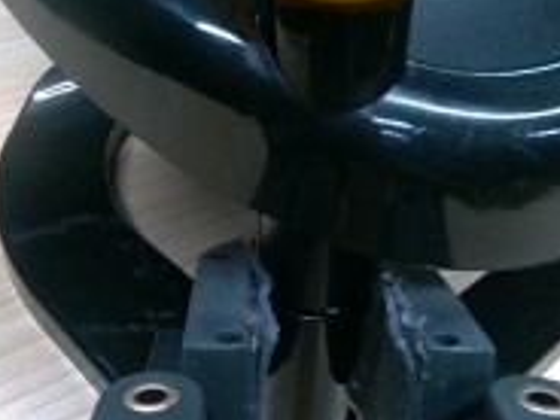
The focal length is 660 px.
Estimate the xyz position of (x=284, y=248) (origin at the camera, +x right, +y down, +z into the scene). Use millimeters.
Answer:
(0, 5, 89)

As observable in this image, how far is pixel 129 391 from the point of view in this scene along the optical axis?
0.07 metres

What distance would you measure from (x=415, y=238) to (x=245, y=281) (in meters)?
0.03

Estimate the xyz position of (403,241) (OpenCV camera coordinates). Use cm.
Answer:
(1.4, 0.4, 7.9)

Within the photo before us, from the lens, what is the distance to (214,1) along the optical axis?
0.237 feet

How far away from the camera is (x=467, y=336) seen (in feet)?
0.25

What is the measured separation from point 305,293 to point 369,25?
0.04 m

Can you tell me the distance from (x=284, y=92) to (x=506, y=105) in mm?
24

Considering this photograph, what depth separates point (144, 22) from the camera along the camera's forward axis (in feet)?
0.24

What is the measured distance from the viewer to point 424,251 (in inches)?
3.15

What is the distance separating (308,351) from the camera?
93mm

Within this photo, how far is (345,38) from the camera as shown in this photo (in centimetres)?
6.7

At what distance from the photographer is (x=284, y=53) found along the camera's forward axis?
0.228 feet

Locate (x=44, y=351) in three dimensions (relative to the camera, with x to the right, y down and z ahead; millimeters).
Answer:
(-67, 40, 180)

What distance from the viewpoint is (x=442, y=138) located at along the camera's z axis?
72 millimetres

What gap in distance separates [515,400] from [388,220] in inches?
0.94

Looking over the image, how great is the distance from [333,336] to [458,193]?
0.03 meters

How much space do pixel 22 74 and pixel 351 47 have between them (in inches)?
11.19
